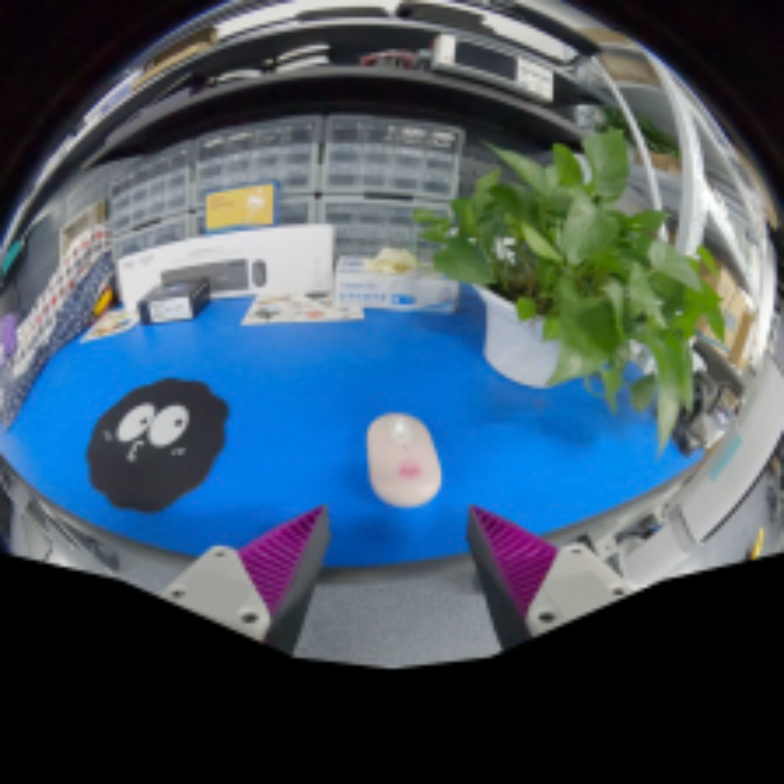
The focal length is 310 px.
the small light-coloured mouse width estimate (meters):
0.054
